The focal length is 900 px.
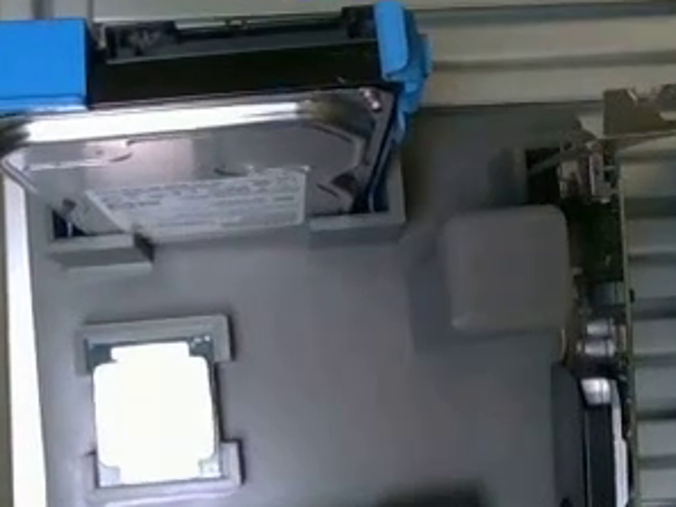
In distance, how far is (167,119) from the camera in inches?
7.99

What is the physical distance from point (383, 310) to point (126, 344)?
3.84 inches

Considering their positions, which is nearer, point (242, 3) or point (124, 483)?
point (124, 483)

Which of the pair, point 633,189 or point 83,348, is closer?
point 83,348

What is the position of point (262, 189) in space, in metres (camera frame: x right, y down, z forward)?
(-0.022, -0.018, 0.267)

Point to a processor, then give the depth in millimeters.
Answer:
(153, 412), 321 millimeters

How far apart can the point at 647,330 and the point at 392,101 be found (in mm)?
189

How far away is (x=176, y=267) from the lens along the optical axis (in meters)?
0.343

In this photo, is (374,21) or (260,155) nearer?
(374,21)

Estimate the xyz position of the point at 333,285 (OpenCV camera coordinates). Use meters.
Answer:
(-0.002, 0.013, 0.344)

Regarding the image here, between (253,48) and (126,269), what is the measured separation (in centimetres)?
16.0

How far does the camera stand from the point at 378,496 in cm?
33.3

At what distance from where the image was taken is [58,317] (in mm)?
338

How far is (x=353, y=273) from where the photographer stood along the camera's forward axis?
346 millimetres

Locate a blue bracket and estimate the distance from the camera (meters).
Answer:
(26,67), 0.195 meters

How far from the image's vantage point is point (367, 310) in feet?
1.127

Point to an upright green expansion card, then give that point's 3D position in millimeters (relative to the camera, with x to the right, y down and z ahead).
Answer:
(597, 444), at (77, 57, 265)

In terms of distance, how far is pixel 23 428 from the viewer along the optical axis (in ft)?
1.101

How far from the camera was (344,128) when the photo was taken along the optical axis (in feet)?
0.710

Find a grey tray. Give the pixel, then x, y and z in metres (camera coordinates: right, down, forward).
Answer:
(328, 353), at (-0.004, 0.038, 0.340)

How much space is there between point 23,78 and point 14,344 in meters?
0.173
